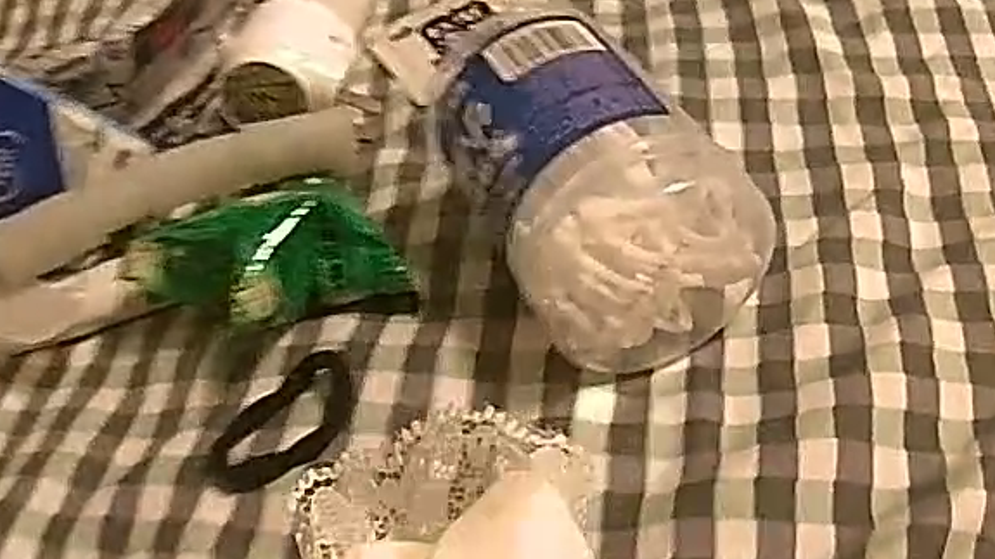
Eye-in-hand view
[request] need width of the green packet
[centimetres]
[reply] 3.8
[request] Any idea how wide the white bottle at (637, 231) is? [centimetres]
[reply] 5.4
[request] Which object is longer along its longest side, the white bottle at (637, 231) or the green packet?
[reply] white bottle
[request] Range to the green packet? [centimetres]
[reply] 28.5
